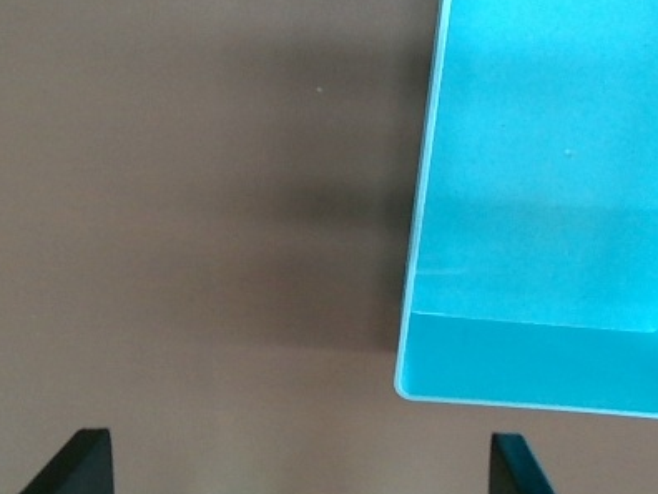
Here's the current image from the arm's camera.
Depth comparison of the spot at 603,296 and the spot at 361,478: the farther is the spot at 361,478.
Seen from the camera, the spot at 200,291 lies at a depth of 54.5 cm.
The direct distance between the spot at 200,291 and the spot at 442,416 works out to 24.6 cm.
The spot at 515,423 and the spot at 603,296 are 14.7 cm apart.
